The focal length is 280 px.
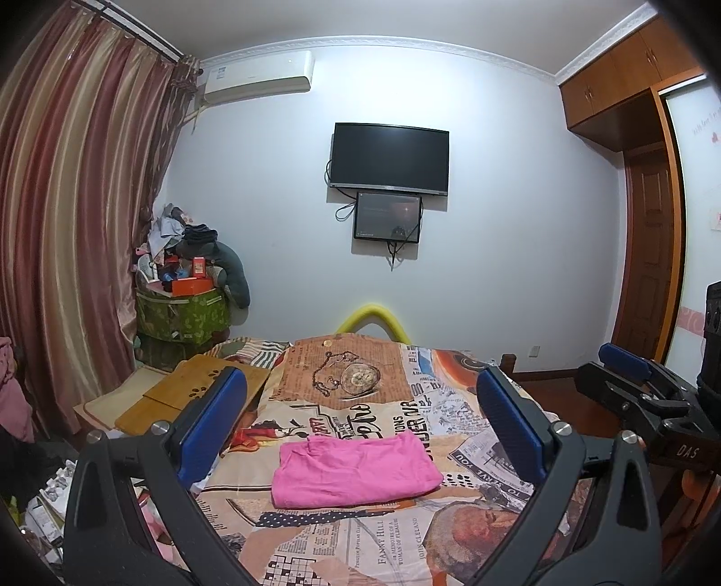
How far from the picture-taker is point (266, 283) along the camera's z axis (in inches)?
69.73

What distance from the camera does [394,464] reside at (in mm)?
404

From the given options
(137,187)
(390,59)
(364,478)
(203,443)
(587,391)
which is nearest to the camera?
(203,443)

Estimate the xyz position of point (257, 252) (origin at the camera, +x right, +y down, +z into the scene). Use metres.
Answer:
(-0.692, -0.255, 1.739)

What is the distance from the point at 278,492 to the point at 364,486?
13.7cm

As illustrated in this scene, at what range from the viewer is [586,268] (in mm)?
1657

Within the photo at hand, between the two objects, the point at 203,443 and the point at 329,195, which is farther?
the point at 329,195

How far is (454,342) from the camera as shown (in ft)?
5.881

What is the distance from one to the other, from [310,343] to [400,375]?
1.143ft

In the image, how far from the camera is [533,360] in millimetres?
1805

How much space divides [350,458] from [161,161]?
2.180m

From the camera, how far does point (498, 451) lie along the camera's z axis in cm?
44.9

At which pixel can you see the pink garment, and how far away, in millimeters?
(356, 469), 393 millimeters

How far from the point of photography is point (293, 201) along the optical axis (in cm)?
167.6

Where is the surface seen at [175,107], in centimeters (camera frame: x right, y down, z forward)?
(-141.4, -139.6, 139.8)

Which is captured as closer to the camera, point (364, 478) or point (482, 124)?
point (364, 478)

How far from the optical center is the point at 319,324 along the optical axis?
1803mm

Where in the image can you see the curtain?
[68, 203]

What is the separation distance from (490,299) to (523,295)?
0.278 meters
